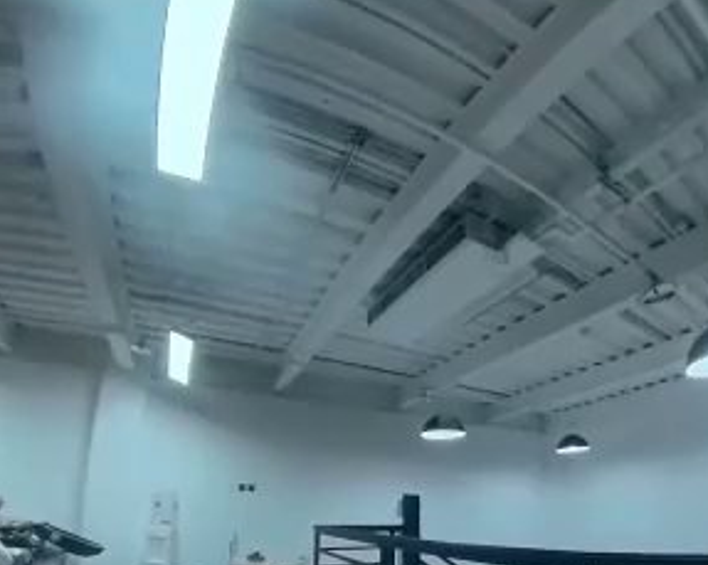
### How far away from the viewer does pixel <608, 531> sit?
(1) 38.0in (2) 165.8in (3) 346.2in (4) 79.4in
2

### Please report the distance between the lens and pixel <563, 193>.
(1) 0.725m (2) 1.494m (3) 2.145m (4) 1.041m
3

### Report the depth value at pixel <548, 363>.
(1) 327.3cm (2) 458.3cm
2

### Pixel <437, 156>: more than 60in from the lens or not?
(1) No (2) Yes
2

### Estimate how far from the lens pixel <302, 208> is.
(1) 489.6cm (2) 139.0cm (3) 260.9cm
3

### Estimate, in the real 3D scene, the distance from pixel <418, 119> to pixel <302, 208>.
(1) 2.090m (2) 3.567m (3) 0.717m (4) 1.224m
4

